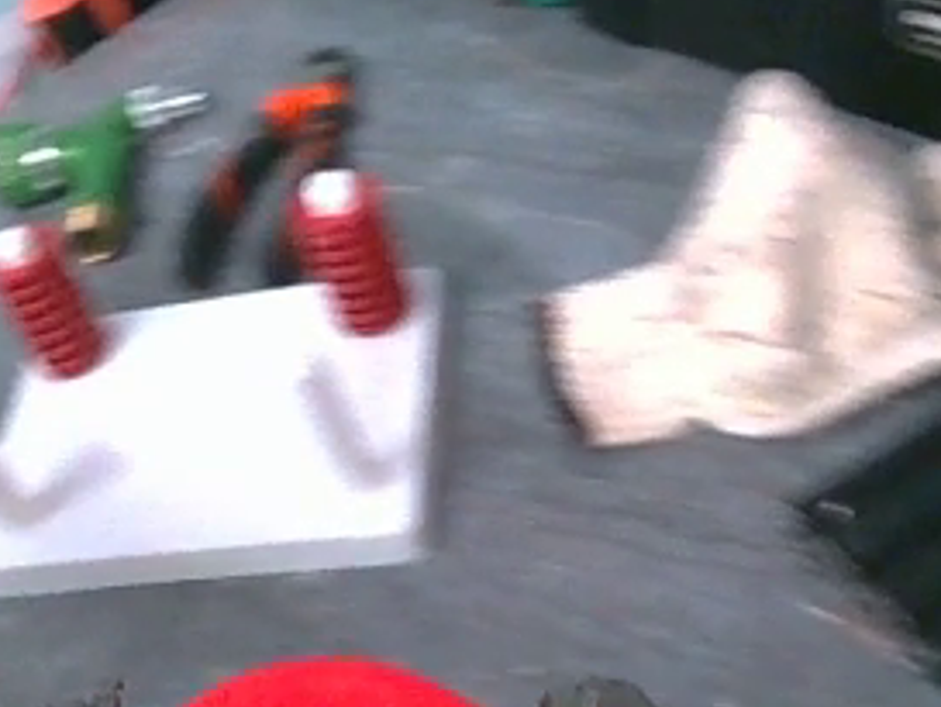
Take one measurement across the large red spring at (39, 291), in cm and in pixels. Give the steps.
Physical size ≈ 6.0 cm
Edges: (5, 228), (82, 371)
Size in the image = sqrt((82 - 5)^2 + (371 - 228)^2) = 162 px
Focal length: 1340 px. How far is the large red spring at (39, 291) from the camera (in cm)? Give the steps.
Distance = focal length * physical size / size in the image = 1340 * 6.0 / 162 = 49.6 cm
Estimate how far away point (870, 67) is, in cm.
46.0
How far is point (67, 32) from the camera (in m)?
0.723
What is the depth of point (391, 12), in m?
0.642
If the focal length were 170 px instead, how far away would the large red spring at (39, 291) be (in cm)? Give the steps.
Distance = focal length * physical size / size in the image = 170 * 6.0 / 162 = 6.3 cm
